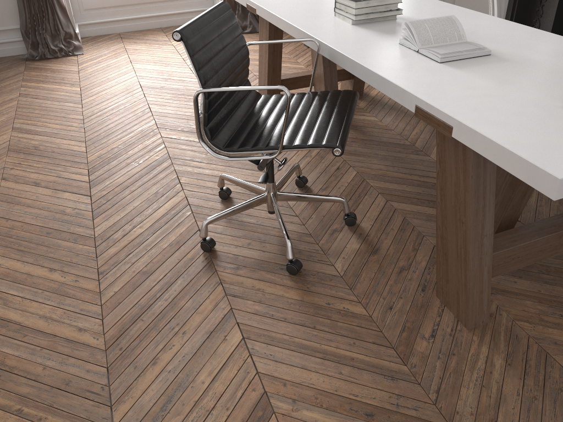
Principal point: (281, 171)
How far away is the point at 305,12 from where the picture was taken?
98.3 inches

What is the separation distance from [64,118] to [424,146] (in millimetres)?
2365

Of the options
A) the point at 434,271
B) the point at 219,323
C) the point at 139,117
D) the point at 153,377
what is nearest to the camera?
the point at 153,377

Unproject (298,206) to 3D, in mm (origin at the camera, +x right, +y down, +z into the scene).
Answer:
(82, 168, 2310)

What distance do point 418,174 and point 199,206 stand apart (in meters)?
1.13

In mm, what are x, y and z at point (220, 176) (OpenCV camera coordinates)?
(-291, 24, 2324)

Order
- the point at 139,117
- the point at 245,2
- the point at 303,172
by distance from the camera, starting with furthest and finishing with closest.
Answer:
the point at 139,117 → the point at 245,2 → the point at 303,172

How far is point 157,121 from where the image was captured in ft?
10.5

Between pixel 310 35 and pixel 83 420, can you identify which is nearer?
pixel 83 420

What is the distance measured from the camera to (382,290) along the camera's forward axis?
71.7 inches

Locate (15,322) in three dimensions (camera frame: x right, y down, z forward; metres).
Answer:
(-0.96, 0.54, 1.75)

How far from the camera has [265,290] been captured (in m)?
1.84

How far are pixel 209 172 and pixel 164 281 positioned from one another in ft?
2.71

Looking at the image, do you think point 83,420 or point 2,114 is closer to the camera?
point 83,420

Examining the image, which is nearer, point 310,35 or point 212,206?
point 310,35

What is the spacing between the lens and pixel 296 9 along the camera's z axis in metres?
2.58

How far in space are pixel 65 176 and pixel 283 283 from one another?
57.4 inches

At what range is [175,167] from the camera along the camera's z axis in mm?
2677

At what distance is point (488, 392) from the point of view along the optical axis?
1449 millimetres

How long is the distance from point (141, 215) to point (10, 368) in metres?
0.87

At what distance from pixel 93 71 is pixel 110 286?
2769mm

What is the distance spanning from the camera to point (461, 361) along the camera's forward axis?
155cm

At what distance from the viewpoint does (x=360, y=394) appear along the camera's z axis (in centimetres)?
146
